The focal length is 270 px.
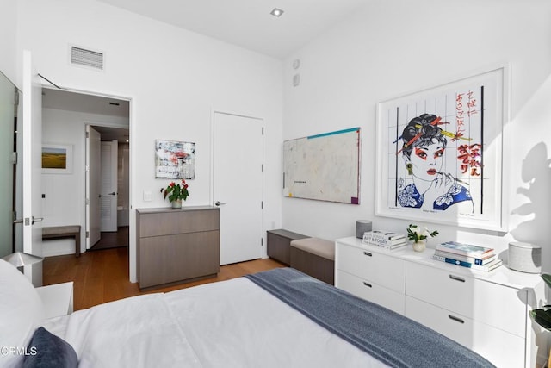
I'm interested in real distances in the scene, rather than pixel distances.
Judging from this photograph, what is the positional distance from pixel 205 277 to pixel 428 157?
113 inches

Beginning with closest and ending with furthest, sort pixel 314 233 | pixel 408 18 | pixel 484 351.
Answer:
pixel 484 351
pixel 408 18
pixel 314 233

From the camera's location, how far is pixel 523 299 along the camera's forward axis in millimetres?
1561

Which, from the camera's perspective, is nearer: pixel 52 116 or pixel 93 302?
pixel 93 302

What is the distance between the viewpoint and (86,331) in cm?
122

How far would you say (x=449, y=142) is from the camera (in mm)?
2293

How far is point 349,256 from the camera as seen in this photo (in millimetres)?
2602

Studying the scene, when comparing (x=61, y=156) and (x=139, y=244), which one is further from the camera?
(x=61, y=156)

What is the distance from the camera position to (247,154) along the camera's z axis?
4.12m

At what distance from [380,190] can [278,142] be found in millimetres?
2029

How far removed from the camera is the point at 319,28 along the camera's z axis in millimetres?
3520

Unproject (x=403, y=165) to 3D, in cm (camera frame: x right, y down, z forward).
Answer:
(125, -18, 264)

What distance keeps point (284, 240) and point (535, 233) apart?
2.66m

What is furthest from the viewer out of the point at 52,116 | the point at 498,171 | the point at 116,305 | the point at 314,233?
the point at 52,116

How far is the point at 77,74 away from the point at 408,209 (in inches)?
148

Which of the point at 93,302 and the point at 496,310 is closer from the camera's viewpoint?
the point at 496,310

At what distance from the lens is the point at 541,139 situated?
71.9 inches

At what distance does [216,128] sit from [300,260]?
2.14 m

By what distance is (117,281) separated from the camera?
3318 mm

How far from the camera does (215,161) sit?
384 centimetres

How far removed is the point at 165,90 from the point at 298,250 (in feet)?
8.70

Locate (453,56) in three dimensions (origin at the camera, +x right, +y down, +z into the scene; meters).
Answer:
(1.51, -1.08, 2.29)

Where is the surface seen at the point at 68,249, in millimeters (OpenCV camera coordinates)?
(-3519, 1112, 4586)
